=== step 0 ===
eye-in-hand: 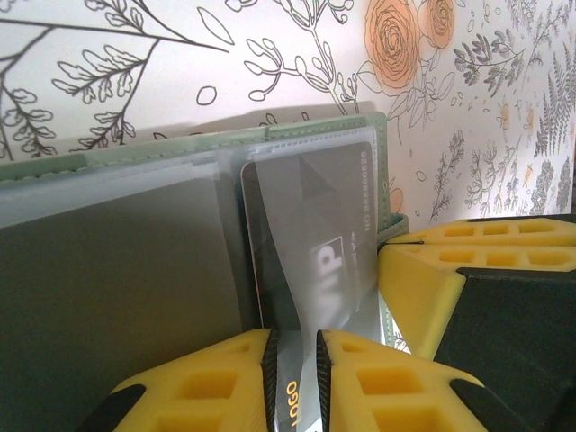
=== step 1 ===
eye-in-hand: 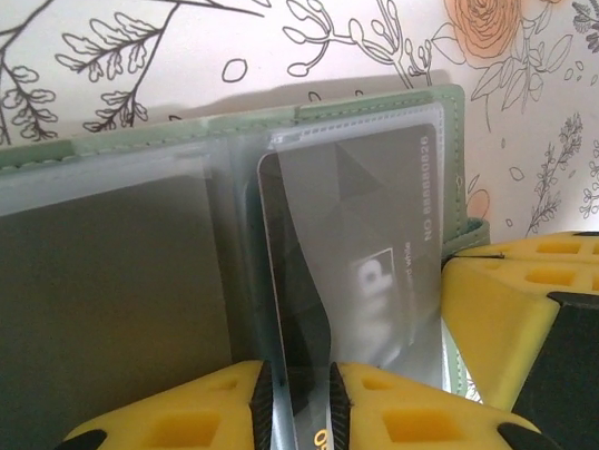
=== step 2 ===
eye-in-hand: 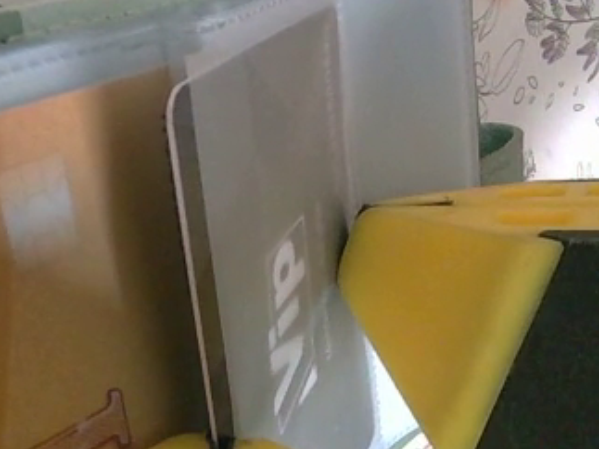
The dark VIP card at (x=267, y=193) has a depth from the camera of 9.8 centimetres.
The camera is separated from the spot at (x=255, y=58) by 9.2 centimetres.
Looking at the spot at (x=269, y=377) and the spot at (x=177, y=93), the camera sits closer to the spot at (x=177, y=93).
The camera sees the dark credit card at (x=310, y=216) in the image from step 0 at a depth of 10.0 centimetres.
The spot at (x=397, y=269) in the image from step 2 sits 11.3 centimetres from the camera.
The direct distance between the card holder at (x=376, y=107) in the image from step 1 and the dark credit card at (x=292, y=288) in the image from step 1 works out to 4.7 centimetres.
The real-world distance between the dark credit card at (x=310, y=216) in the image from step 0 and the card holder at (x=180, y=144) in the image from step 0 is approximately 4.1 centimetres.
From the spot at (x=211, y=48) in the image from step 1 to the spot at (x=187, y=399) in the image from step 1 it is 6.6 centimetres.
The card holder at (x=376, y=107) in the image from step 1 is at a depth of 10.3 centimetres.
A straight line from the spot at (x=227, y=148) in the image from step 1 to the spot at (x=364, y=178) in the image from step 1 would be 3.3 centimetres long.
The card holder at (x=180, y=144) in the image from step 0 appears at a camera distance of 7.8 centimetres.
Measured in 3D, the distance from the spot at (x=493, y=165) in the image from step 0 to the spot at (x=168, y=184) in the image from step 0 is 22.4 centimetres.
